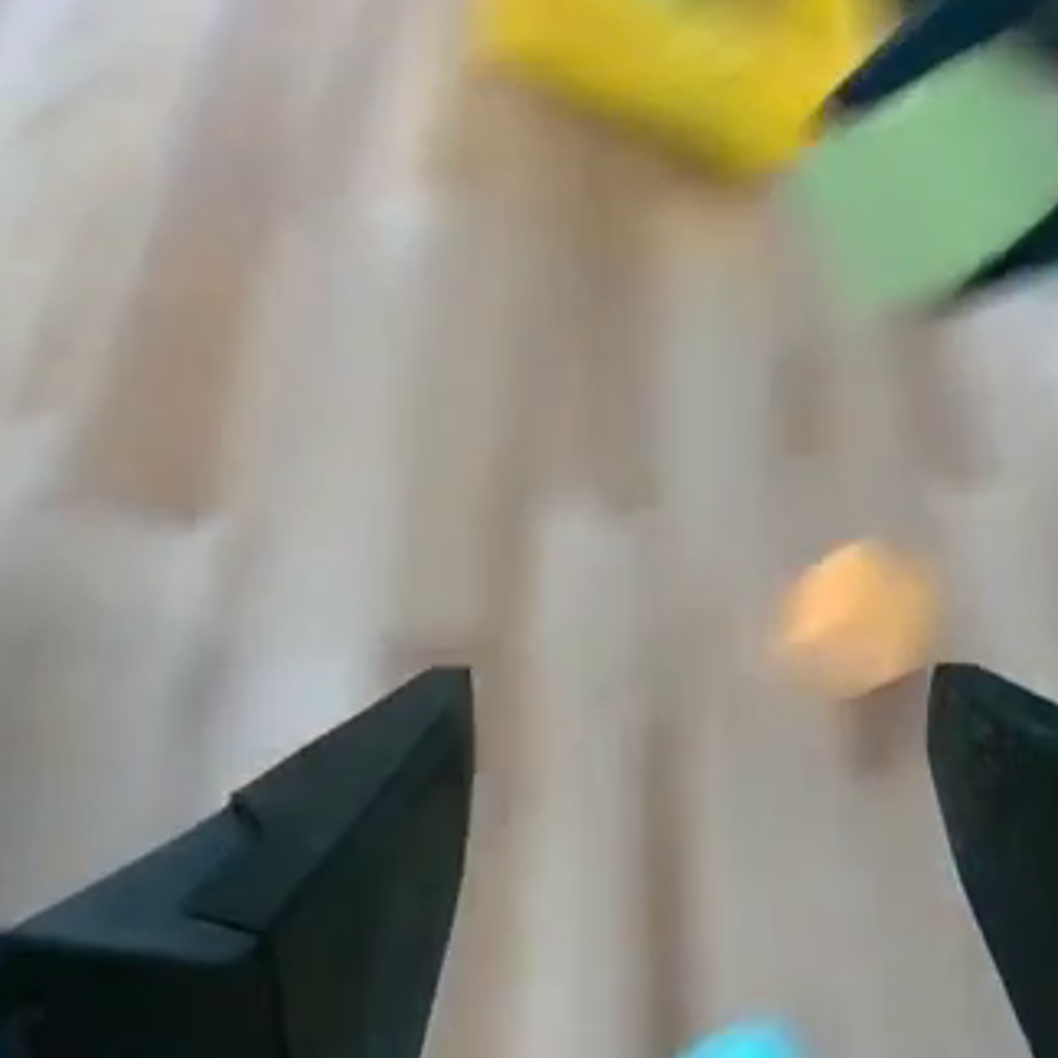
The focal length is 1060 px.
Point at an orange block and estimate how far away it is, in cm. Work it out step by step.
Position in the image: (863, 605)
Opposite edges: (827, 555), (889, 681)
Apparent size = √((889 − 827)² + (681 − 555)²) = 140 px
Actual size ≈ 4.1 cm
Distance = focal length × actual size / apparent size = 1060 × 4.1 / 140 = 31.0 cm
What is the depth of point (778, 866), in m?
0.29
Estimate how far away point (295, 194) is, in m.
0.33
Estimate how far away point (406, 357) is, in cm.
31.7
